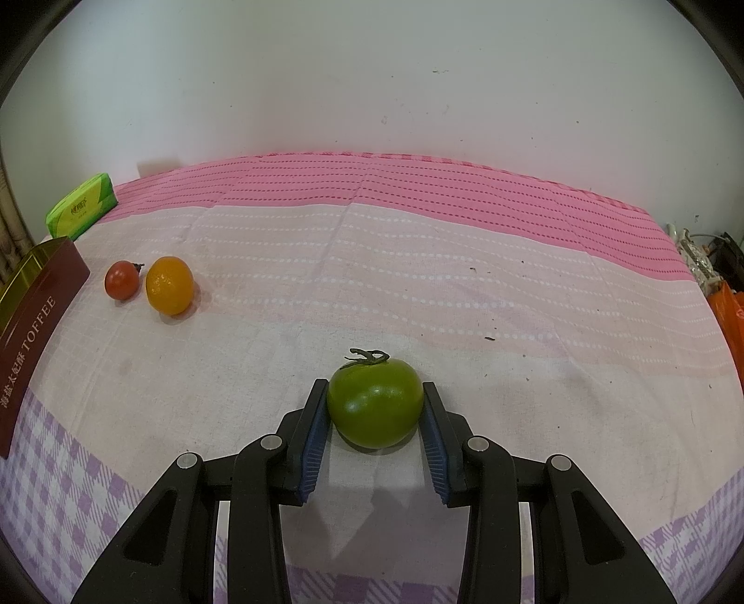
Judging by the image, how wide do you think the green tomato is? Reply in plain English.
My estimate is 1.4 inches.
